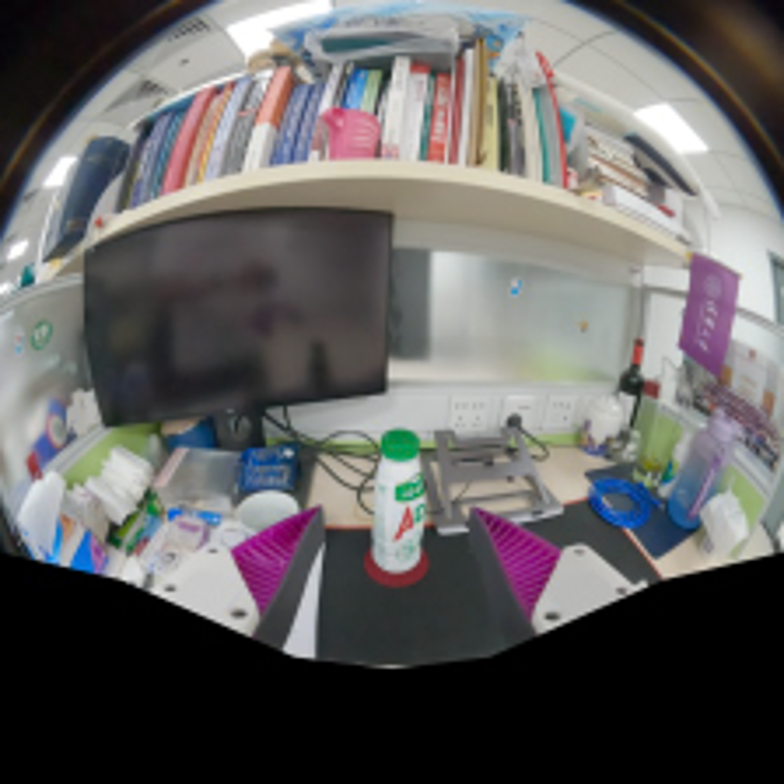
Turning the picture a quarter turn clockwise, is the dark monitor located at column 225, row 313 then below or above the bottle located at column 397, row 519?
Above.

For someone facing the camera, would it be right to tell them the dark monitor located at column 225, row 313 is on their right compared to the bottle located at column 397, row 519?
Yes.

